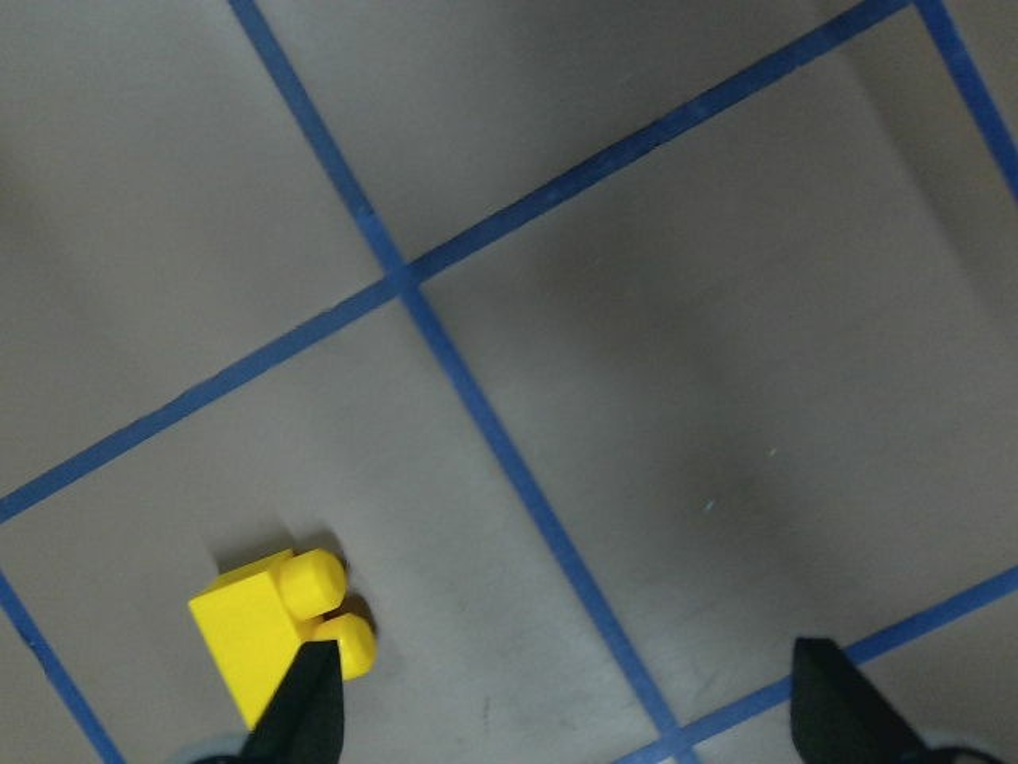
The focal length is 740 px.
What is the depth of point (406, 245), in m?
0.312
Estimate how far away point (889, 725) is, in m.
0.112
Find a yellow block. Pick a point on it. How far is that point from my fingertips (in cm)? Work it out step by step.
Where the fingertips would meet: at (570, 649), depth ≈ 16.0 cm
Yellow block: at (263, 608), depth ≈ 30.3 cm
Ahead = object depth − fingertip depth = 30.3 − 16.0 = 14.3 cm
Right of the fingertips ≈ -11.5 cm
Down from the fingertips ≈ 3.4 cm
Straight-line distance = √(ahead² + right² + down²) = √(14.3² + (-11.5)² + 3.4²) = 18.7 cm
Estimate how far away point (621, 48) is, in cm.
29.8
